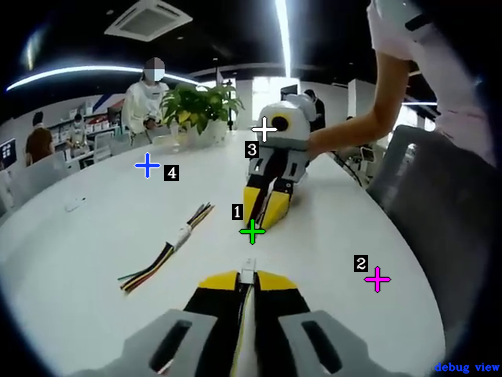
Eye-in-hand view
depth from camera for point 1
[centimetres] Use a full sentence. The camera's distance to point 1 comes out to 17.5 cm.
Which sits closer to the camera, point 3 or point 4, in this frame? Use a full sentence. Between point 3 and point 4, the one more in the foreground is point 3.
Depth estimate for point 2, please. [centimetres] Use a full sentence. Seen from the camera, point 2 lies at a depth of 10.5 cm.
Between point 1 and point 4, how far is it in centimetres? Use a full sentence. The segment joining point 4 and point 1 has a length of 47.3 cm.
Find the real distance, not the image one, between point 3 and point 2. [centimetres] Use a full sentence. As the crow flies, point 3 to point 2 is 22.5 cm.
